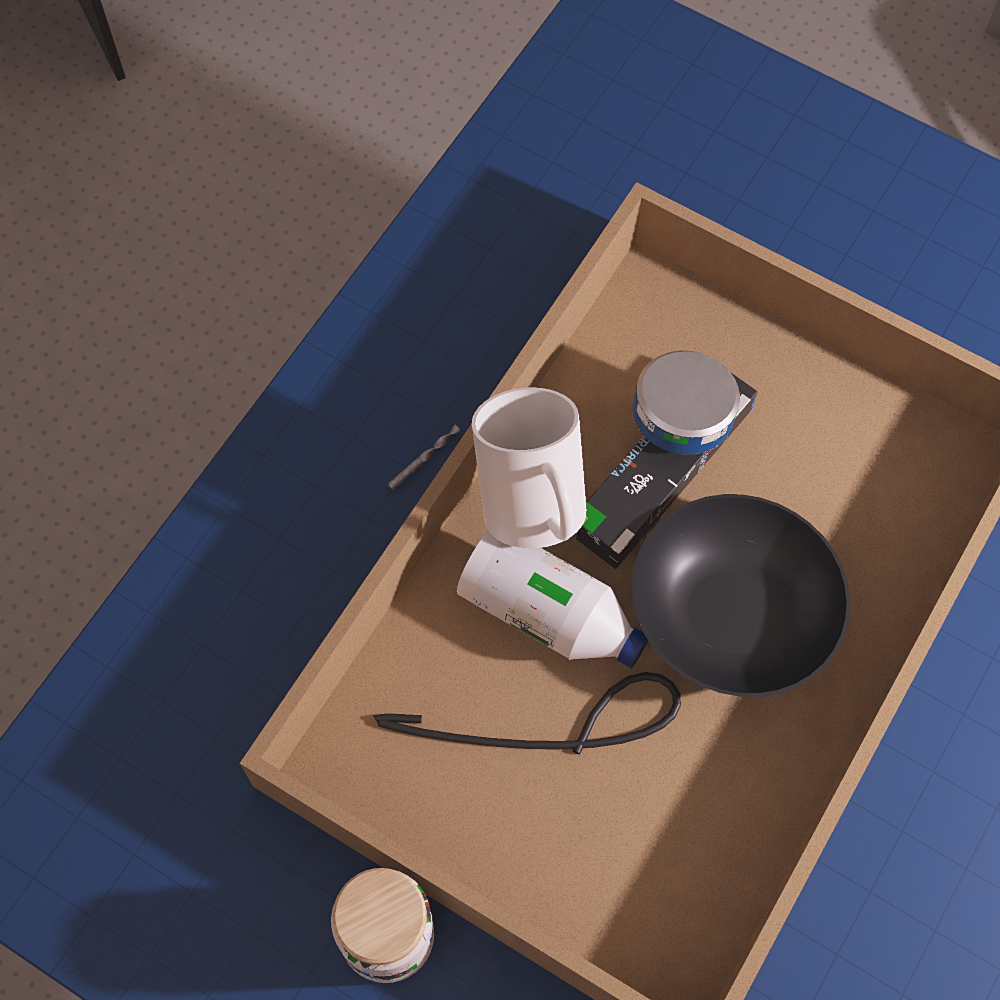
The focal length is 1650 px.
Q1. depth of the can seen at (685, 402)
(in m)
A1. roughly 1.34 metres

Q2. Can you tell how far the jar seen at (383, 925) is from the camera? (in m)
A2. roughly 1.16 metres

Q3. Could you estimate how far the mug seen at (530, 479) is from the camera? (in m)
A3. roughly 1.25 metres

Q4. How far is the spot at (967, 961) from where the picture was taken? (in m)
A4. roughly 1.25 metres

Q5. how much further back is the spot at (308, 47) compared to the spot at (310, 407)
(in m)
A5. roughly 1.27 metres

